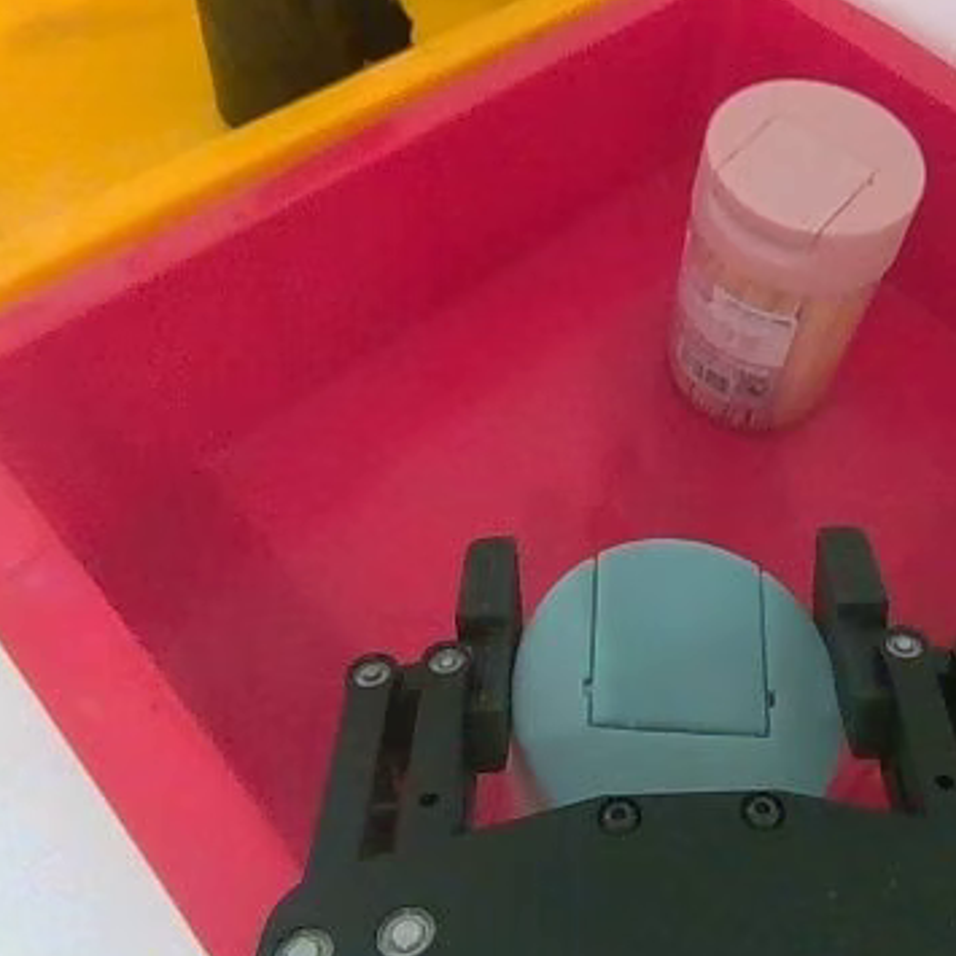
The true width of the pink lid is 5 cm.
The camera is separated from the pink lid by 23 cm.
Measured from the camera, the blue-lidded jar is 15 cm away.
